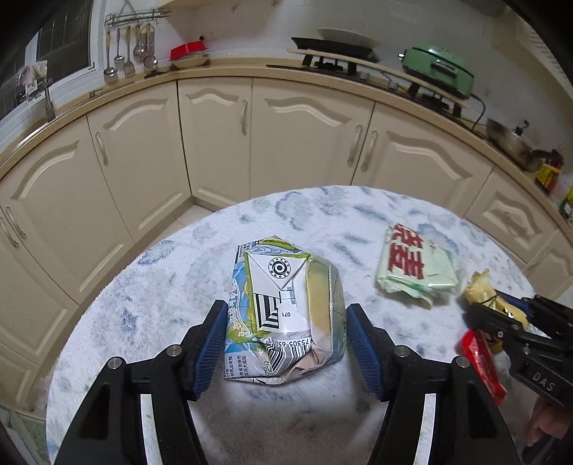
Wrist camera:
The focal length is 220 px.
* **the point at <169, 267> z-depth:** 6.5in
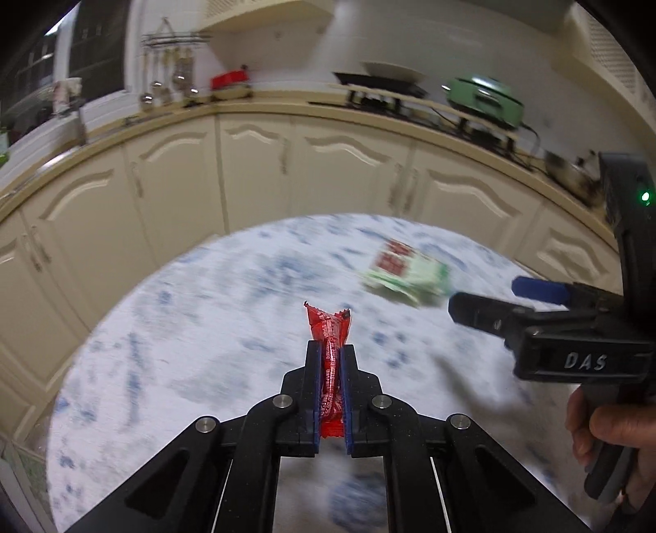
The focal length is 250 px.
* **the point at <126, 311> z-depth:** 7.6in
